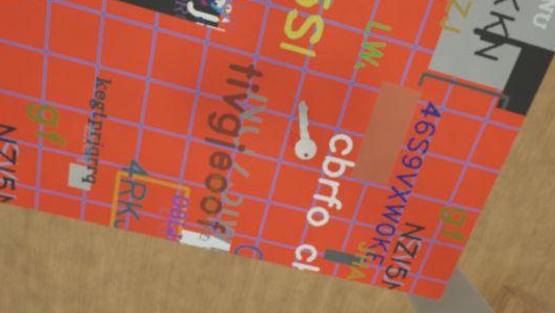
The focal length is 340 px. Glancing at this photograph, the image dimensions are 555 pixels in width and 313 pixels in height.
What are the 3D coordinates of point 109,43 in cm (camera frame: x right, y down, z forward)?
(-13.2, -9.0, 27.9)

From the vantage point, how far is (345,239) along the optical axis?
324 millimetres

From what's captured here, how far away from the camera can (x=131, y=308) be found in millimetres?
1387

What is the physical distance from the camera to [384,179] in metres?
0.304

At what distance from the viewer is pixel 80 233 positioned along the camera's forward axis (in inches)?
50.96

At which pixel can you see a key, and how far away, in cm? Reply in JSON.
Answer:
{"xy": [305, 139], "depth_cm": 29.2}

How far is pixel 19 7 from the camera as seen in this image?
274 millimetres

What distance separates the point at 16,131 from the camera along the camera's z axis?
0.995 ft

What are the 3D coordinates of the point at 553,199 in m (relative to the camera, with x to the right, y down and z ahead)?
(1.016, 0.157, 1.192)

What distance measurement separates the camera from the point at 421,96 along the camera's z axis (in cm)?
28.1

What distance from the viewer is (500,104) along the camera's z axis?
281mm
